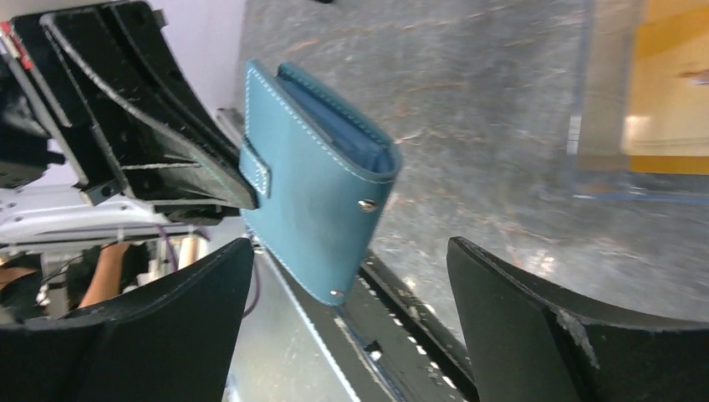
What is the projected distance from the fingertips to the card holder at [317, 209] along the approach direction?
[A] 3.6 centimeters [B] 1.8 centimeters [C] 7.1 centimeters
[B] 1.8 centimeters
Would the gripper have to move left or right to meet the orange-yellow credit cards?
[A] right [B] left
[A] right
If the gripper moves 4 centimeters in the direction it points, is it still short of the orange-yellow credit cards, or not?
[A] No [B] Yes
[B] Yes
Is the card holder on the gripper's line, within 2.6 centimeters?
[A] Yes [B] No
[A] Yes
